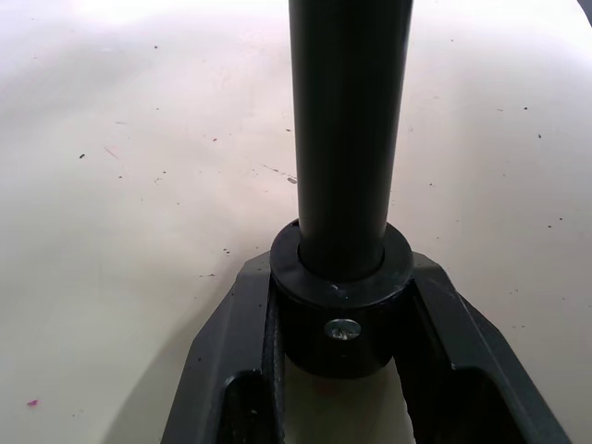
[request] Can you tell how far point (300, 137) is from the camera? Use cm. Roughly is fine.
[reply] 6
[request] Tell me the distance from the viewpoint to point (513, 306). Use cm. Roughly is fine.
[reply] 10
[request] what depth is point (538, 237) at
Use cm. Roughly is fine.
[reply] 12
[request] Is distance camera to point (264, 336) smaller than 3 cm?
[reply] nope
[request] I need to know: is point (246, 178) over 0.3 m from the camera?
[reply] nope
